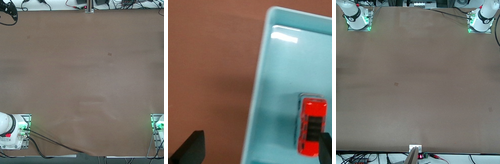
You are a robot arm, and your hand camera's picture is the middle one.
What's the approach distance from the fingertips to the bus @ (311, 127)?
18.7 cm
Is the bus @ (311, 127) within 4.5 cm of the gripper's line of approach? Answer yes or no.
No
